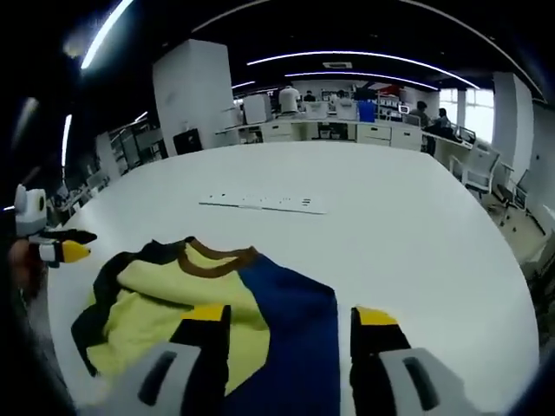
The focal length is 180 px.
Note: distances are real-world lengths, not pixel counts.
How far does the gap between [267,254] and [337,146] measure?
2.182 feet

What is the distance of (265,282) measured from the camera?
201 mm

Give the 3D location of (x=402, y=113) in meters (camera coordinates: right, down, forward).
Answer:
(3.102, -2.935, 3.500)

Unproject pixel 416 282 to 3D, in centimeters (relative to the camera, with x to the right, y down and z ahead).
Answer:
(16.3, 7.6, 17.8)

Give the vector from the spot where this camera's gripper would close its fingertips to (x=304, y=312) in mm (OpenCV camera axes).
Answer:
(6, 33, 36)

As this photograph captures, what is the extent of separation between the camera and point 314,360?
0.128 meters

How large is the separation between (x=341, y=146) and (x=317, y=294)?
703 millimetres

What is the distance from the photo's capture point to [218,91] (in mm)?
2312

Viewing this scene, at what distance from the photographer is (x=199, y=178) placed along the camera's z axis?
55.9 cm

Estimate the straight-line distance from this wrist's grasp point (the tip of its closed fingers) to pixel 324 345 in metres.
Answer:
0.064

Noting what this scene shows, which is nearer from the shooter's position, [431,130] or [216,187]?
[216,187]

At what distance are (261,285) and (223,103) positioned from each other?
10.819 feet

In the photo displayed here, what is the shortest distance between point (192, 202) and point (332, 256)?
0.361 meters

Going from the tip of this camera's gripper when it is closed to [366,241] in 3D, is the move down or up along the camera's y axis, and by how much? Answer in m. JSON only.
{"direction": "up", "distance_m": 0.028}

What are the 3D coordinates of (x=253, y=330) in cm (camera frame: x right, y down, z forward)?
(-3.3, 10.8, 15.8)

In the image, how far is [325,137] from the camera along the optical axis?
4.212 meters

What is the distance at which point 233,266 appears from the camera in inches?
8.89

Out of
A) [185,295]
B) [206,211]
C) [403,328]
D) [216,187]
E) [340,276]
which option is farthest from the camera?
[216,187]

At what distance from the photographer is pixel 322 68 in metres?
4.308

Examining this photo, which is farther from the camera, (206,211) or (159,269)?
(206,211)

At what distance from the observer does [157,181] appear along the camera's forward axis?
0.658 meters

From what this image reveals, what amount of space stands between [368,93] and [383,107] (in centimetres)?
65.6

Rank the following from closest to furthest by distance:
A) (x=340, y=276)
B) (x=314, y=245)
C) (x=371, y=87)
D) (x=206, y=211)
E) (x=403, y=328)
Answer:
(x=403, y=328)
(x=340, y=276)
(x=314, y=245)
(x=206, y=211)
(x=371, y=87)

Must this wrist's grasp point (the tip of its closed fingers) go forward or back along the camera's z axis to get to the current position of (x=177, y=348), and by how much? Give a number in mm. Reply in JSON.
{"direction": "back", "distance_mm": 75}

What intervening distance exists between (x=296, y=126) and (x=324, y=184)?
2.038 meters

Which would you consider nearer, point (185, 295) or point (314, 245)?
point (185, 295)

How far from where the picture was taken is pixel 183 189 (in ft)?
1.667
